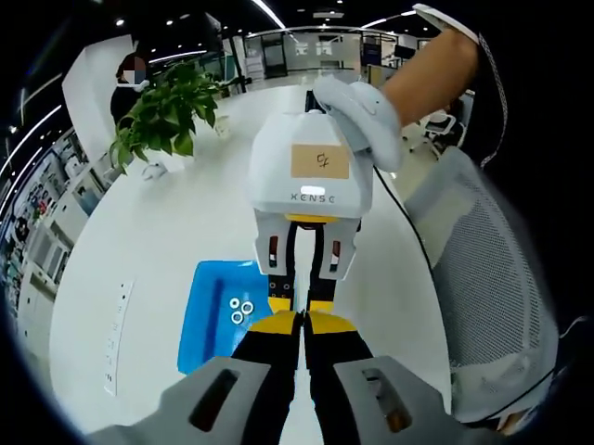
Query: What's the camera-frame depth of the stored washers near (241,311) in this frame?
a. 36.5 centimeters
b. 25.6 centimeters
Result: b
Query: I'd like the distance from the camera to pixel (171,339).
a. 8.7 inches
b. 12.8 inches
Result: a
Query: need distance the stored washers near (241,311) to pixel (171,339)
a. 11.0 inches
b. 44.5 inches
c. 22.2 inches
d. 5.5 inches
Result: d
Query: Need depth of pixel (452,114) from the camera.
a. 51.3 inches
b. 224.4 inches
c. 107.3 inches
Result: a
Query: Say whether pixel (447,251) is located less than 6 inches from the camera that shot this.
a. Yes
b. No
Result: b
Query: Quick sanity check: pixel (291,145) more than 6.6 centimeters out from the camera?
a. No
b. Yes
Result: b
